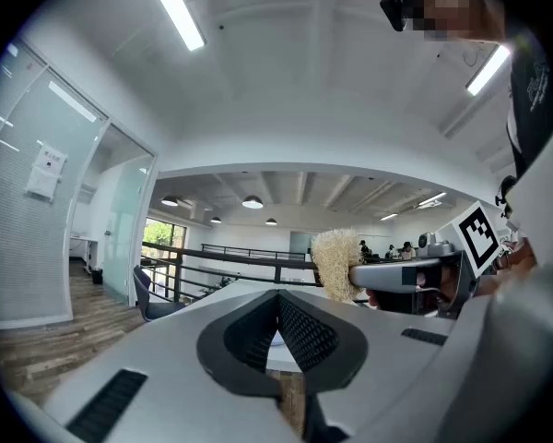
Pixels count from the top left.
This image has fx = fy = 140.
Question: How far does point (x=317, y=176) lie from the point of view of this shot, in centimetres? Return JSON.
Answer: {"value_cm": 484.7}

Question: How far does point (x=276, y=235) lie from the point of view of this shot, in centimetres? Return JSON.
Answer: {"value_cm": 731.4}

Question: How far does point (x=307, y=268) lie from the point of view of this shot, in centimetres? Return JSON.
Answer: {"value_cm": 143.3}

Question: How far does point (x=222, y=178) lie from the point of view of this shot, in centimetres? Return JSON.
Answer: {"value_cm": 496.9}

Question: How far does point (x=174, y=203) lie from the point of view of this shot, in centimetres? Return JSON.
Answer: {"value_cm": 390.8}

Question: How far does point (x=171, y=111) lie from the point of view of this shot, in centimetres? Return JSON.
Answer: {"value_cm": 177.5}

